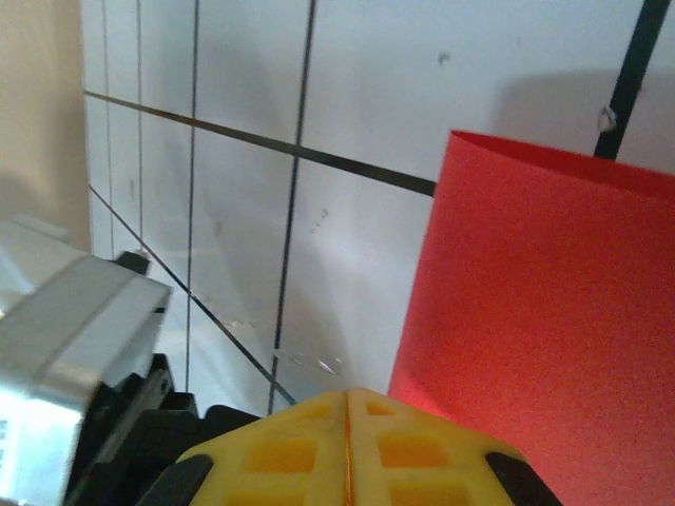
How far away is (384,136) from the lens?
0.390 feet

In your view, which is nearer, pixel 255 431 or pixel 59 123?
pixel 255 431

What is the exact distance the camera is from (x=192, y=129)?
0.742ft

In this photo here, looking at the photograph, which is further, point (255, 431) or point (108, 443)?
point (108, 443)

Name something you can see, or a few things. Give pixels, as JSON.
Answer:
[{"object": "paper", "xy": [538, 317]}]

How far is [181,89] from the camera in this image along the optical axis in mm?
232

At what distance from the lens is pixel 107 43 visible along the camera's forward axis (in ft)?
1.14

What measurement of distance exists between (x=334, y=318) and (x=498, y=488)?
94 mm

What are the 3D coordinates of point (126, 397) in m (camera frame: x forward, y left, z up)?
(0.144, 0.074, -0.049)

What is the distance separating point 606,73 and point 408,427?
0.07 metres

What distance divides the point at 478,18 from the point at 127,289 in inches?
4.03

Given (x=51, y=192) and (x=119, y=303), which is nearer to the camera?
(x=119, y=303)

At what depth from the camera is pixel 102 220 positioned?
43.6cm

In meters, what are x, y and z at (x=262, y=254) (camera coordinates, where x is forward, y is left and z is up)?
(0.181, 0.032, 0.001)

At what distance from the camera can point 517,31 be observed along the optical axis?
87mm

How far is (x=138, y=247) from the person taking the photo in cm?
33.6

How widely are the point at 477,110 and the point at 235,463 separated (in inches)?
3.44

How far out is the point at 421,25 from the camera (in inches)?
4.14
